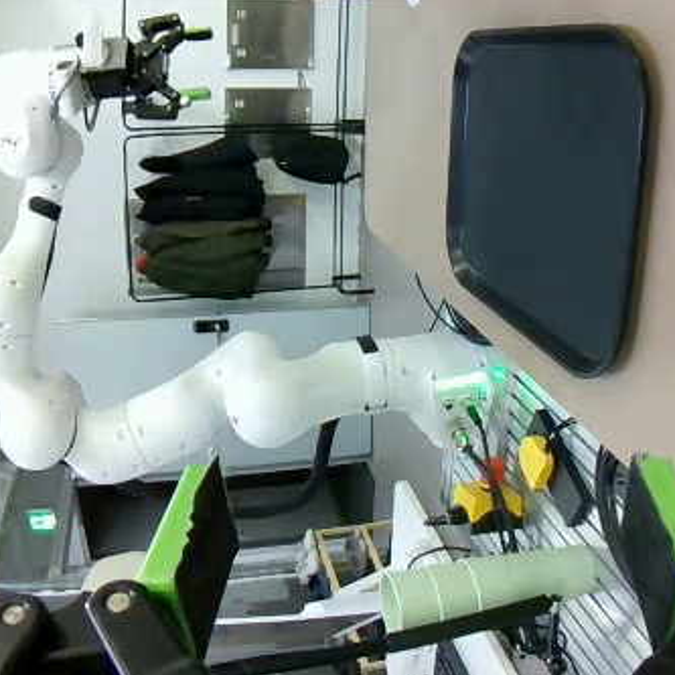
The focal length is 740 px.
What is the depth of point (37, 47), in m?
3.760
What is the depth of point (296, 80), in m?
4.283
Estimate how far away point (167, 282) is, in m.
4.116
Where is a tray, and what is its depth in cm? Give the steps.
Pixel: (552, 100)
Endpoints: (538, 345), (554, 27)
Span in pixels = √((554 − 538)² + (345 − 27)²) = 318 px
True span ≈ 26.5 cm
Depth = focal length × true span / span in pixels = 740 × 26.5 / 318 = 61.7 cm
